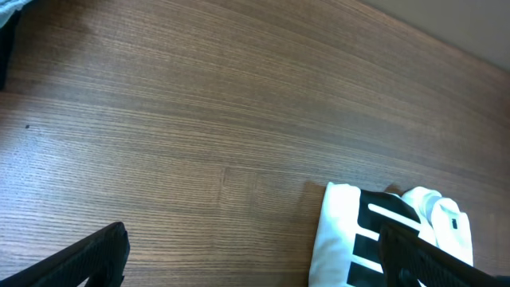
Q1. Approach-axis distance from fingertips to the cloth near (356, 210), please. Tell me briefly.
A1. About 5.8 inches, forward only.

Q2. Is the cloth near (356, 210) right of the gripper or left of it? Tell me briefly.
A2. The cloth near (356, 210)? right.

